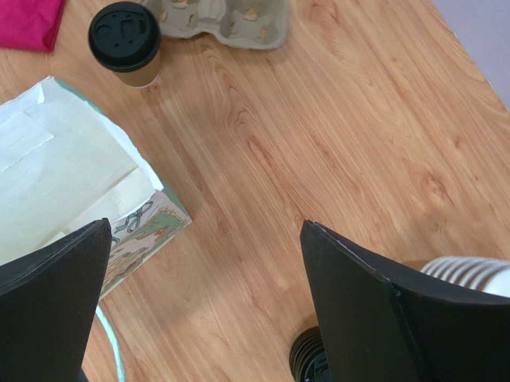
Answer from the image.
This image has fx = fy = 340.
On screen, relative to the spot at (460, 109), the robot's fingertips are lower.
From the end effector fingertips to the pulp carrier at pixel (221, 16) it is 41.0 cm.
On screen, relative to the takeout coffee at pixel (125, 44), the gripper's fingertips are lower.
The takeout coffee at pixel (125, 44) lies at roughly 40.2 cm from the camera.
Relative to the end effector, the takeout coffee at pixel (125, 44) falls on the left.
